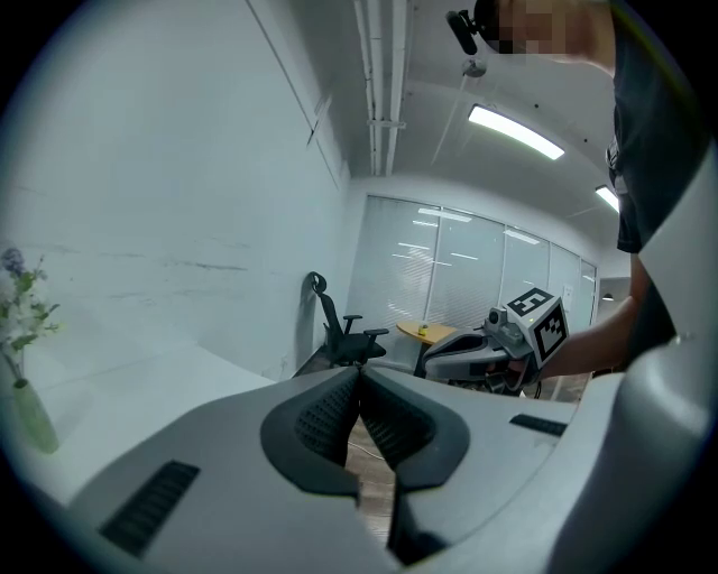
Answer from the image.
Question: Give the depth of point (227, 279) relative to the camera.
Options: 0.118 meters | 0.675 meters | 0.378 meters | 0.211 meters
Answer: 0.675 meters

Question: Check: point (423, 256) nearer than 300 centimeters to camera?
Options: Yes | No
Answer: Yes

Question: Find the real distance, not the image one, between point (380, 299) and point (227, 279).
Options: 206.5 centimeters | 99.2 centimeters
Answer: 206.5 centimeters

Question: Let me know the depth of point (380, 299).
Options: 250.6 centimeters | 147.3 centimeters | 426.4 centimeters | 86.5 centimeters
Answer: 250.6 centimeters

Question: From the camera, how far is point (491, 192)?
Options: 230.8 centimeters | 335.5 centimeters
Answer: 230.8 centimeters

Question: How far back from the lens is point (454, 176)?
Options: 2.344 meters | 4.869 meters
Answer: 2.344 meters

